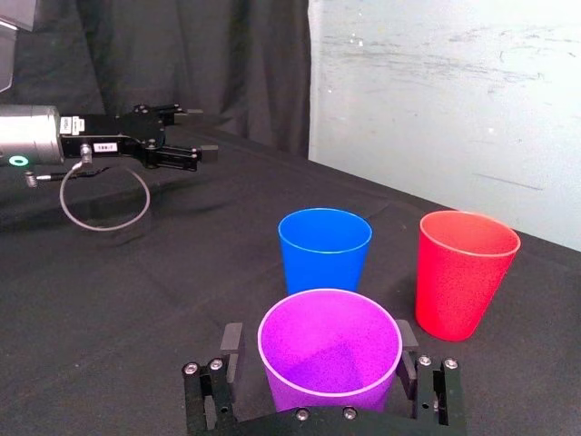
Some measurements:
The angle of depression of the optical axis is 27°.
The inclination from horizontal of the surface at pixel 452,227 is 85°.
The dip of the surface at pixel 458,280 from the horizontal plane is 80°.
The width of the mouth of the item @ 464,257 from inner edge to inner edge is 0.06 m.
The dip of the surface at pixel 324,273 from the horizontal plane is 82°.
